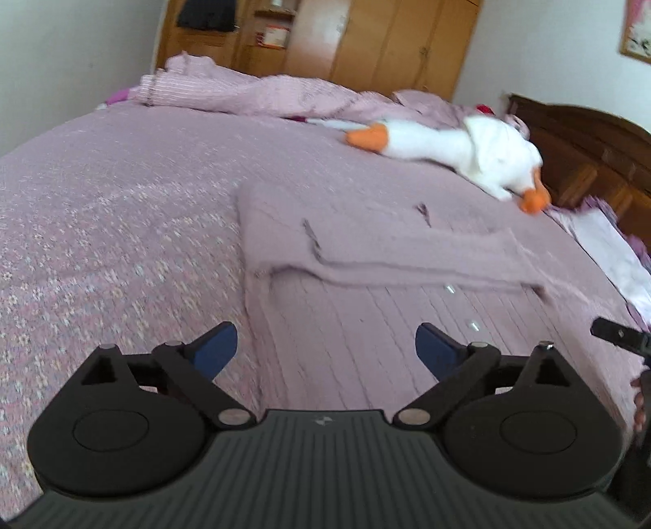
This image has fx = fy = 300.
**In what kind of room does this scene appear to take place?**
The scene appears to take place in a bedroom.

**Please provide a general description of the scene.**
A pink knitted garment is laid out on a bed, with a white and orange plush toy and crumpled bedding behind it. Wooden cupboards stand in the background, and a dark wooden headboard is on the right. Black gripper jaws with blue pads extend into the foreground.

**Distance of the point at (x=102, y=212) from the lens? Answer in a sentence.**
Relative to the camera, the point at (x=102, y=212) sits at a depth of 300 mm.

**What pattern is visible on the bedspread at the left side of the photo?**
The bedspread has a pattern of small flowers.

